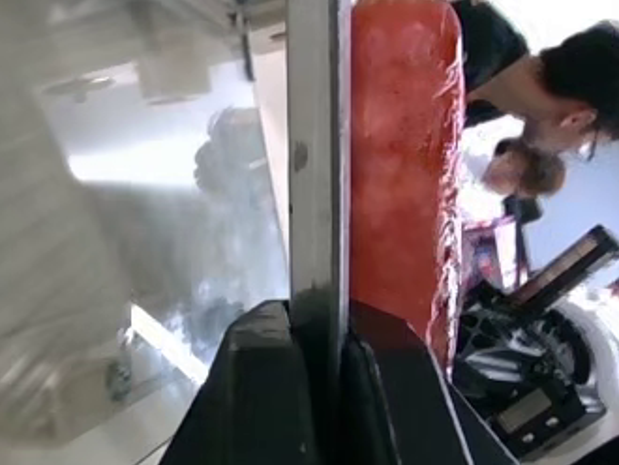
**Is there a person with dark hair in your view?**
Yes, at the upper right.

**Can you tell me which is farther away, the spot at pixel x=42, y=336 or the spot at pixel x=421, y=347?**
I'd go with the spot at pixel x=42, y=336.

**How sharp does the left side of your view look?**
The left side looks hazy and blurred, with bright glare on it.

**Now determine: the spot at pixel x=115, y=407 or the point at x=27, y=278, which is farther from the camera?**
The spot at pixel x=115, y=407 is deeper.

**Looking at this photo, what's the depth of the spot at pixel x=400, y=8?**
Roughly 0.101 meters.

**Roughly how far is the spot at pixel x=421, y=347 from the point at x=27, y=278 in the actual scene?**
0.110 meters or so.

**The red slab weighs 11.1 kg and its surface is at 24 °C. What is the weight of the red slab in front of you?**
The red slab weighs 11.1 kg.

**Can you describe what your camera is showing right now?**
Dark gripper fingers reach up from the bottom of the view, with a flat metal strip and a red, rounded slab rising above them. On the left is a hazy, shiny grey surface with glare. On the right, people and some dark equipment appear at a tilted angle.

